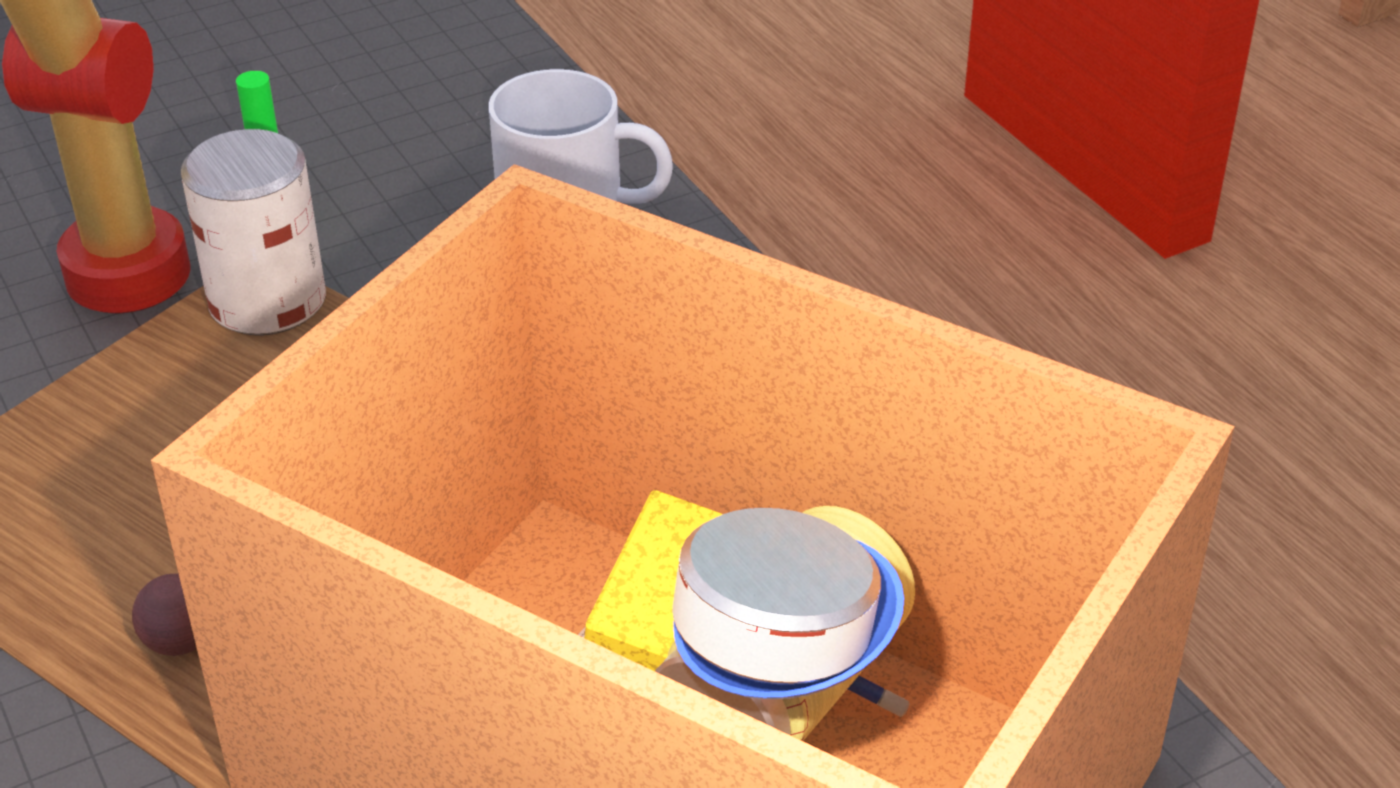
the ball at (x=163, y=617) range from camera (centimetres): 103.0
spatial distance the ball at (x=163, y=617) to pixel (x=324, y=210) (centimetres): 41.4
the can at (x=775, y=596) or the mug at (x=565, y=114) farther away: mug
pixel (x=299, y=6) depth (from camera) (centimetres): 157.7
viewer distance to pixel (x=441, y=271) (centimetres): 96.8
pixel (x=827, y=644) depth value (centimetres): 81.5
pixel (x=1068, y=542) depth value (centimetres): 93.6
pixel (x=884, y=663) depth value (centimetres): 104.8
